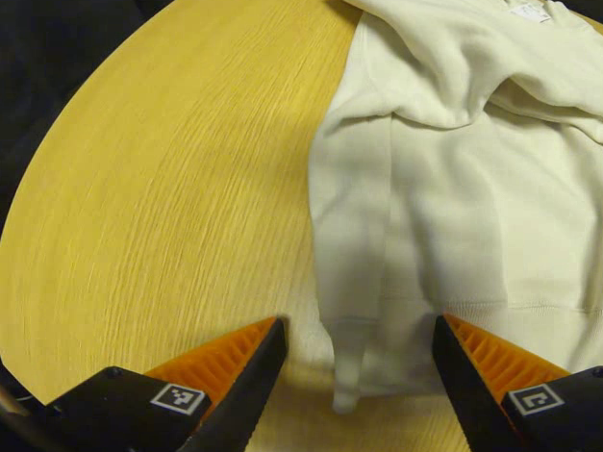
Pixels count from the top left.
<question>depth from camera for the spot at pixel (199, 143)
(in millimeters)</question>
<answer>It's 212 millimeters away.</answer>
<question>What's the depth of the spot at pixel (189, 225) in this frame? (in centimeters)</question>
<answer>It's about 19 centimeters away.</answer>
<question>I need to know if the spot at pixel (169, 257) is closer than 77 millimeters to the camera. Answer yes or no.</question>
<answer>no</answer>
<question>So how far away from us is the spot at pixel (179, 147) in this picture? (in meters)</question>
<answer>The depth is 0.22 meters.</answer>
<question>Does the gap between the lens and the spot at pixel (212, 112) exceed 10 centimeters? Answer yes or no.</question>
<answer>yes</answer>
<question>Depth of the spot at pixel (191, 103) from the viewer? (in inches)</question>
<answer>Roughly 9 inches from the viewpoint.</answer>
